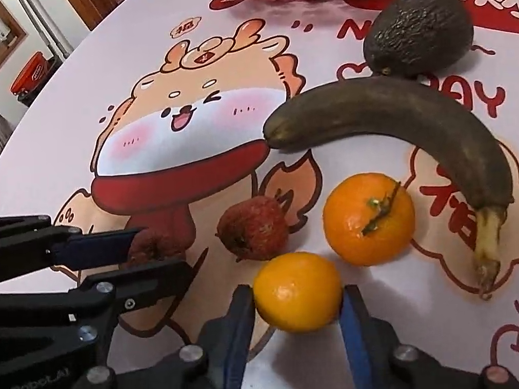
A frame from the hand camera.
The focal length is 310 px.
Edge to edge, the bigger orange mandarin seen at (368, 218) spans 3.8 centimetres.
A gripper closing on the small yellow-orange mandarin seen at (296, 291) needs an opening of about 3.3 centimetres.
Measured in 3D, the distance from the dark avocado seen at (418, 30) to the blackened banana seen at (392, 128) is 6.4 centimetres.
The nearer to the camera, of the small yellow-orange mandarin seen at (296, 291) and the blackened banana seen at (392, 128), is the small yellow-orange mandarin.
